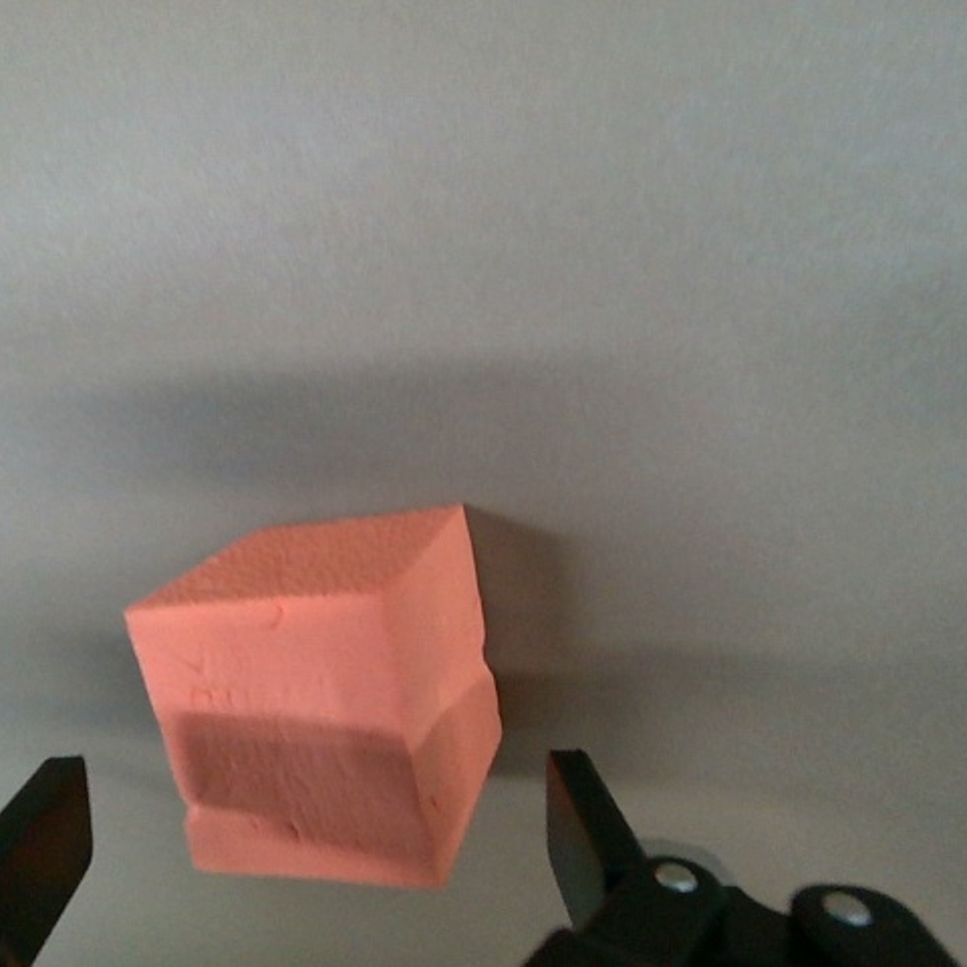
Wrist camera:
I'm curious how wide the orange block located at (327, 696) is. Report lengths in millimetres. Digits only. 77
